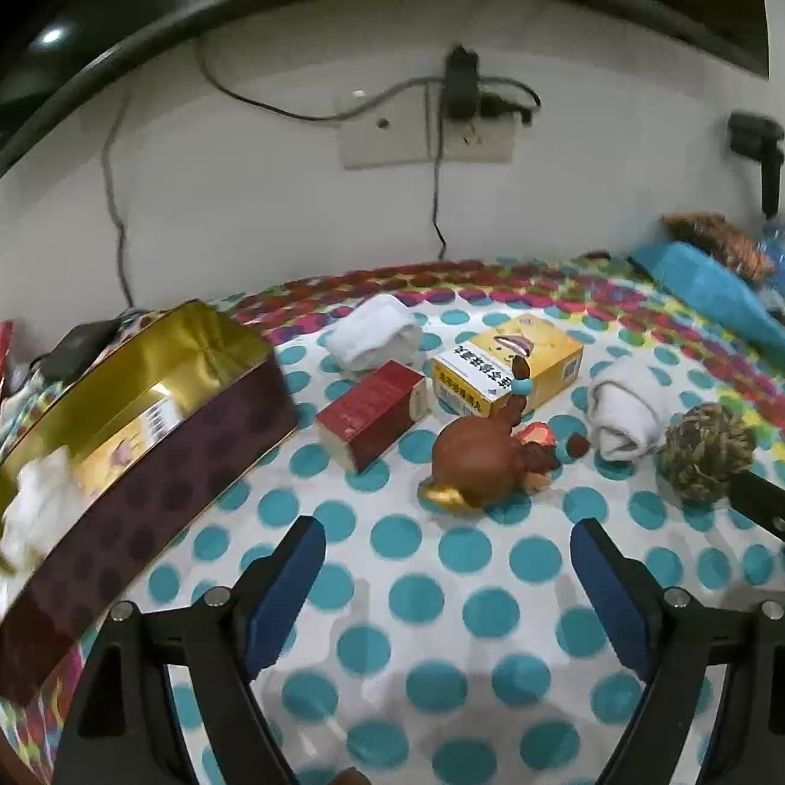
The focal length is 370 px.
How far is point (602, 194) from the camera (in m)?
0.351
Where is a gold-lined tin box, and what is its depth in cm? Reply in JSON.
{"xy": [150, 387], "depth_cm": 24.1}
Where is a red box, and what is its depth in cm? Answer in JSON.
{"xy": [372, 413], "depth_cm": 18.8}
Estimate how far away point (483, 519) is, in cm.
17.7
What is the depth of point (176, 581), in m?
0.144
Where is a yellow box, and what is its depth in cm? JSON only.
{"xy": [507, 361], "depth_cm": 21.3}
